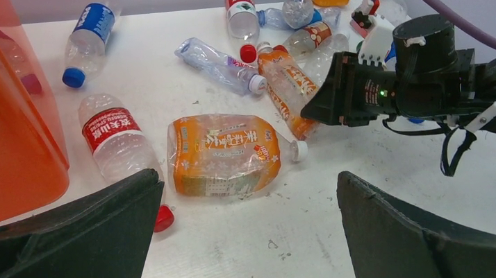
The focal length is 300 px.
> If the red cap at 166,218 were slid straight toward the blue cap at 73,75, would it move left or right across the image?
left
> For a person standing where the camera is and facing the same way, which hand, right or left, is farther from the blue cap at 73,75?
right
